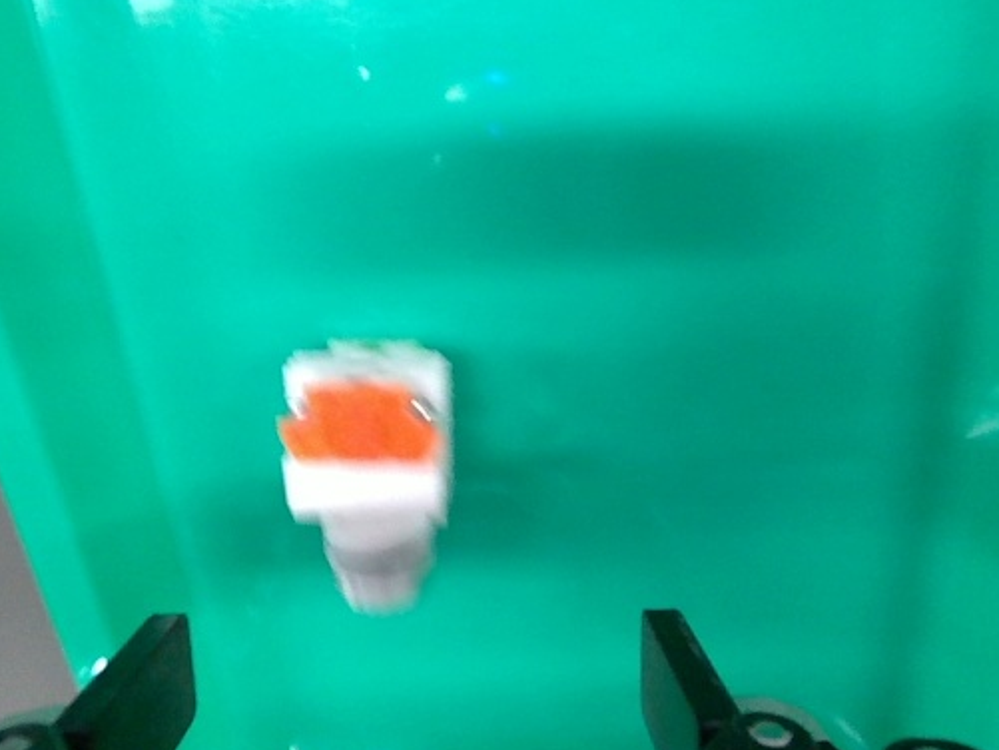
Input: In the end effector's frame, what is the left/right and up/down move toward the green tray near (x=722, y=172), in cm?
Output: 6.9 centimeters right, 10.7 centimeters up
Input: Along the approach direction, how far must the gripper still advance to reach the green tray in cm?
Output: about 2.4 centimeters
